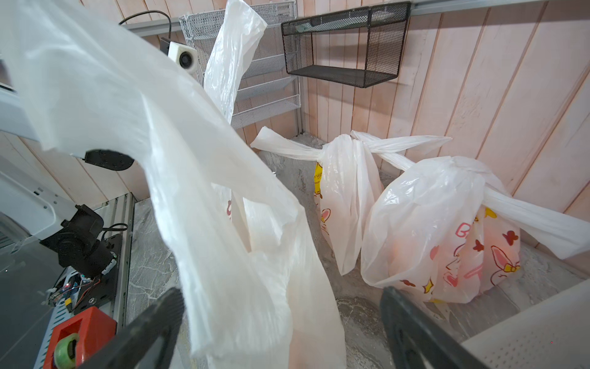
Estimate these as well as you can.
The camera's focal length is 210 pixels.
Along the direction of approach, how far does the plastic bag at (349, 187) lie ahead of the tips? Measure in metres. About 0.250m.
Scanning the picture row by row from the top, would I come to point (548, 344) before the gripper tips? No.
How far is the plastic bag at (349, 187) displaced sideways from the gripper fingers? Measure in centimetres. Right by 11.0cm.
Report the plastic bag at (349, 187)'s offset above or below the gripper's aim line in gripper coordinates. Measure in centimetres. Down by 7.8cm.
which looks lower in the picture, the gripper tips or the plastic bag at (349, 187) The gripper tips.
